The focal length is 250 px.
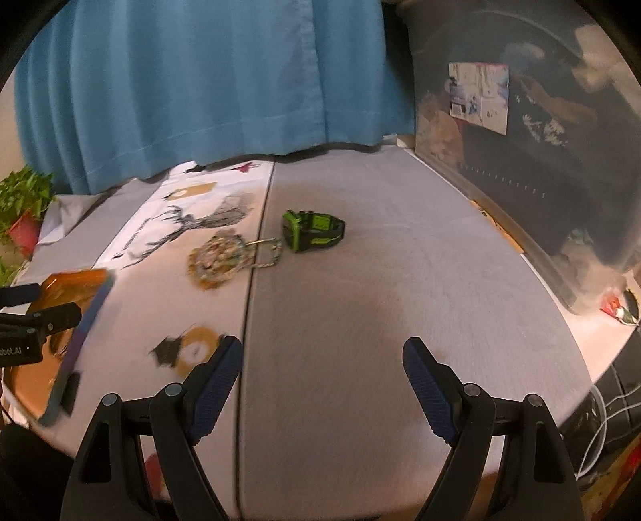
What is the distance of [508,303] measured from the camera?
208mm

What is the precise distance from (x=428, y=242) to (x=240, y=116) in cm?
48.9

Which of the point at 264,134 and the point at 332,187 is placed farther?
the point at 264,134

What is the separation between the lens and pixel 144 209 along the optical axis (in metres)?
0.432

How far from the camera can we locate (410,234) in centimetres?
30.1

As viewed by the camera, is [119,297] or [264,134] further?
[264,134]

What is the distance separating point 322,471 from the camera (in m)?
0.122

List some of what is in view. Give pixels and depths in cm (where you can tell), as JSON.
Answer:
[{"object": "grey cover", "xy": [381, 321], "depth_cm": 21.0}, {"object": "chain", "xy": [267, 252]}]

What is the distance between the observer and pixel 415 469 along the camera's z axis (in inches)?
4.58

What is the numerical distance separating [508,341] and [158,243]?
46.9cm

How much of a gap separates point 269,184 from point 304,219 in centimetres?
21.0

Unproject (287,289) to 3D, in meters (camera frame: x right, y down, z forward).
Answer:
(-0.034, 0.018, 0.244)

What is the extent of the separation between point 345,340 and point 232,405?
10.5 cm

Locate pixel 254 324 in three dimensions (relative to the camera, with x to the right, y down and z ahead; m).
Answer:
(-0.060, 0.048, 0.214)

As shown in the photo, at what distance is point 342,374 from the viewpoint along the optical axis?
17.6 cm

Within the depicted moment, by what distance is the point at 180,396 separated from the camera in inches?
2.55

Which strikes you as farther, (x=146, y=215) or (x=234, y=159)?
(x=234, y=159)

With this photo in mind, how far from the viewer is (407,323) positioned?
206mm
